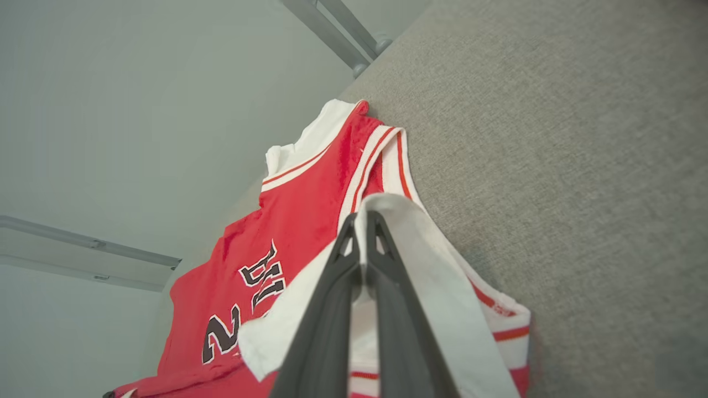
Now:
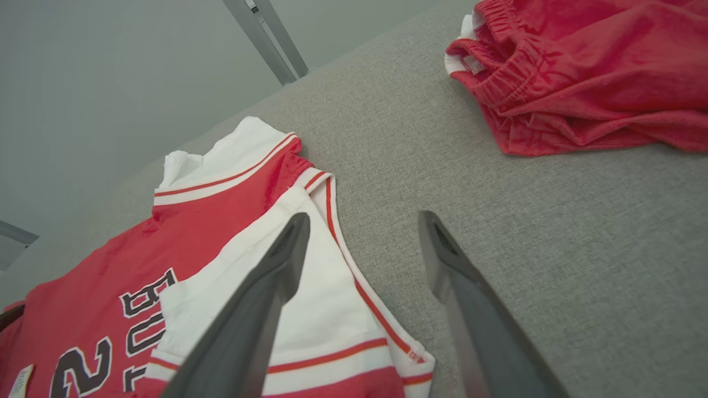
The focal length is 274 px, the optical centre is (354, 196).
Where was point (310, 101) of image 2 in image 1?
[409, 79]
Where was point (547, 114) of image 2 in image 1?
out of view
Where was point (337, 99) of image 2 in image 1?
[452, 66]
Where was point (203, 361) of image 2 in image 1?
on the gripper
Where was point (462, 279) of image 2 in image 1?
on the gripper
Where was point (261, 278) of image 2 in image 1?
on the gripper
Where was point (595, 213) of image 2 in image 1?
out of view
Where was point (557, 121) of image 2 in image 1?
out of view
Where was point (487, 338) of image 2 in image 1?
on the gripper
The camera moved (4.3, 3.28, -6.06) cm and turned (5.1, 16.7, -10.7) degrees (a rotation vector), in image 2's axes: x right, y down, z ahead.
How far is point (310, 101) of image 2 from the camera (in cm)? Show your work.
Match in image 1: (409, 79)
Lens distortion: small
Without the rotation = (409, 79) rotated by (-5.1, -16.7, 10.7) degrees = (346, 114)
Shift in x = 346 - 310 = 36 px
Pixels from centre = 346 - 354 = -8 px
Depth = (focal length * move right - pixels from centre * move ahead) / shift = (274 * 4.3 - (-8) * (-6.06)) / 36 = (1178.2 - 48.48) / 36 = 1129.72 / 36 = 31.4 cm
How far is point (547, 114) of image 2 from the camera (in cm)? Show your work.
Match in image 1: out of view, so can't triangulate
Depth ~ 14.4 cm
